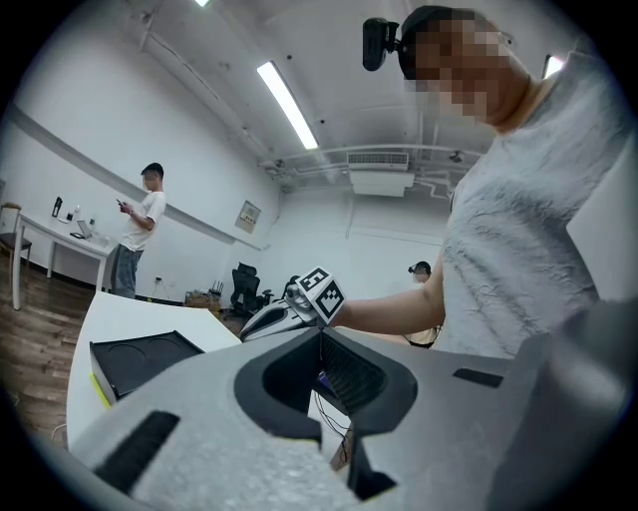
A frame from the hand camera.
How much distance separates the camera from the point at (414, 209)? 2.18 meters
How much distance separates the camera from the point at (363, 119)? 1.55 meters
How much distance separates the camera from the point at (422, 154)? 1.68 meters
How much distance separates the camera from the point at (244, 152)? 2.13 meters
